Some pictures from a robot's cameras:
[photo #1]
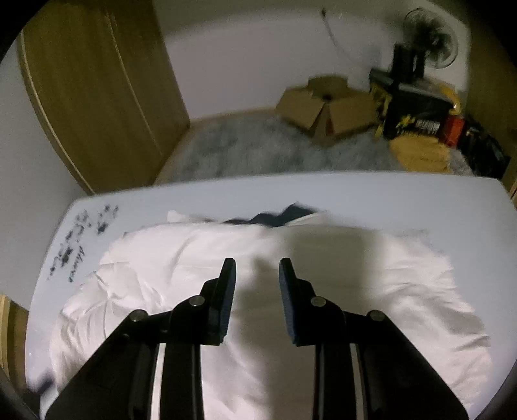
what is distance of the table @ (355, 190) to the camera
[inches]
12.0 inches.
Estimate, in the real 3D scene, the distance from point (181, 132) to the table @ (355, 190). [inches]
53.5 inches.
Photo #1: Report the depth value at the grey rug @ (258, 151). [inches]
40.0 inches.
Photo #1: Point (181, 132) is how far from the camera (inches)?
51.2 inches.
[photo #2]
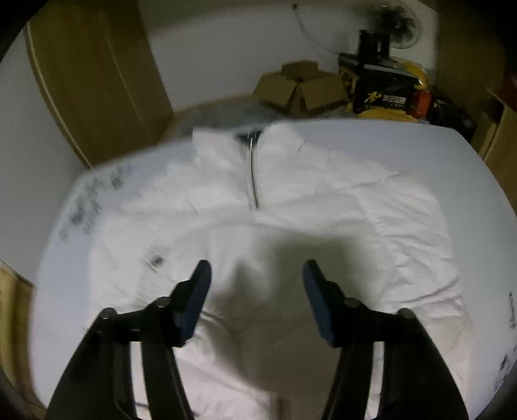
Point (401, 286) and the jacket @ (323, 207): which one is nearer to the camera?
Point (401, 286).
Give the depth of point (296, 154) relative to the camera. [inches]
13.0 inches.
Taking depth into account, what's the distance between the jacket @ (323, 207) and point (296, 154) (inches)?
4.6 inches.
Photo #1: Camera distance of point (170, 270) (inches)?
8.6 inches.
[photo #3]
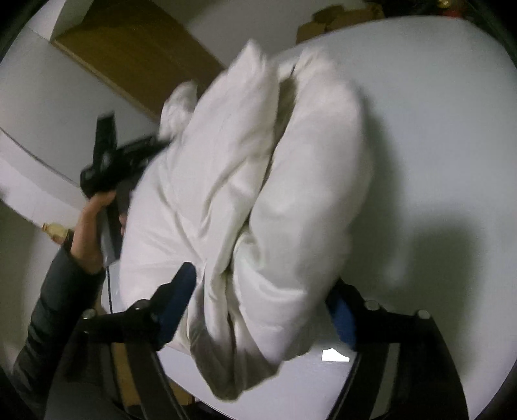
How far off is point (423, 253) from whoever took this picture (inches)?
4.8 inches.
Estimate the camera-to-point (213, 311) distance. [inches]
3.4 inches.
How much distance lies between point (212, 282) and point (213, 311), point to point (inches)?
0.6 inches.
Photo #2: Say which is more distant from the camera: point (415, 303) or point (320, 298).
Point (415, 303).
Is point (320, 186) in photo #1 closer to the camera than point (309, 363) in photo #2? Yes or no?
No.
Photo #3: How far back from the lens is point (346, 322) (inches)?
2.7 inches.
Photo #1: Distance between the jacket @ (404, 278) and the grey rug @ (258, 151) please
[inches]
37.4 inches.
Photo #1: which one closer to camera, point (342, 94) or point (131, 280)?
Point (131, 280).
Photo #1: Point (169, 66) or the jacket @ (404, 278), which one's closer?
The jacket @ (404, 278).
